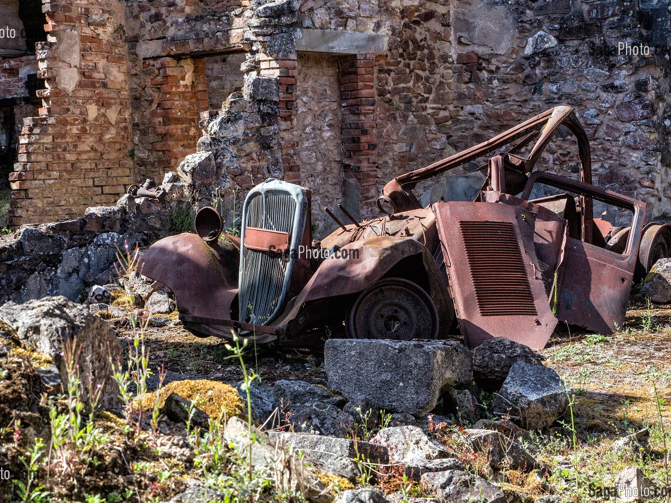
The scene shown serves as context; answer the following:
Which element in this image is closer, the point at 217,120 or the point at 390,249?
the point at 390,249

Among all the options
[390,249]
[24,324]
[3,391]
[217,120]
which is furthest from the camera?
[217,120]

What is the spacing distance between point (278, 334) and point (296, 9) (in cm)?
495

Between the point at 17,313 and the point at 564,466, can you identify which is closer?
the point at 17,313

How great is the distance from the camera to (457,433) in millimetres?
3996

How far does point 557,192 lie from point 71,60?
647 cm

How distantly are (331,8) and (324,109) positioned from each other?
1.19m

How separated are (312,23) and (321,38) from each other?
206mm

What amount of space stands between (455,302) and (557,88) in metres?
5.37

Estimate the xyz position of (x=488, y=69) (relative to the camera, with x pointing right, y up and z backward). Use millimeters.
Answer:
(2035, 2424, -10715)

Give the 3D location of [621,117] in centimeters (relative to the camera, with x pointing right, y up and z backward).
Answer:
(350, 164, -991)

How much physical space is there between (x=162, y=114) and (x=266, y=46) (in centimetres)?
213

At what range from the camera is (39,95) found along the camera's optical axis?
1017 cm

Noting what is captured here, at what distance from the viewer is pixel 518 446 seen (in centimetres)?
389

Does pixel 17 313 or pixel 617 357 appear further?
pixel 617 357

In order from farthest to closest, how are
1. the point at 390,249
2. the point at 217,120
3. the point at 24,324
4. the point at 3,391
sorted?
the point at 217,120 → the point at 390,249 → the point at 24,324 → the point at 3,391

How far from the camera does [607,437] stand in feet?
13.9

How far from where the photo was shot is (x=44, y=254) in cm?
766

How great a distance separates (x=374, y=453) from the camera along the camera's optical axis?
138 inches

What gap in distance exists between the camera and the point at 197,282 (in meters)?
6.05

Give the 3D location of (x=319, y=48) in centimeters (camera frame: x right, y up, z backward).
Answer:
(-19, 238, -940)

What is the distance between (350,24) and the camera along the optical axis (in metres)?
9.65

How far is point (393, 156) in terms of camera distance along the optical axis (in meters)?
10.3
